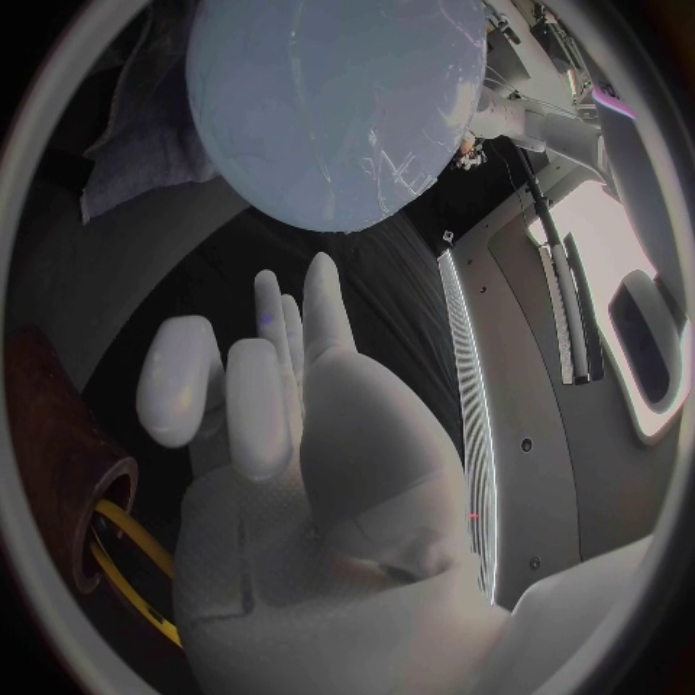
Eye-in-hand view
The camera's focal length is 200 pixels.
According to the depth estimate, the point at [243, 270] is 24.2 inches from the camera.
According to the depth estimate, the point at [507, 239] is 61.4 inches from the camera.
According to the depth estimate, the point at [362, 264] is 43.8 inches from the camera.
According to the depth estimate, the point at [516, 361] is 45.8 inches from the camera.
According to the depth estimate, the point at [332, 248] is 38.3 inches from the camera.
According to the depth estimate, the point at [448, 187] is 77.3 inches from the camera.
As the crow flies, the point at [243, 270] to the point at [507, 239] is 97.5 inches.
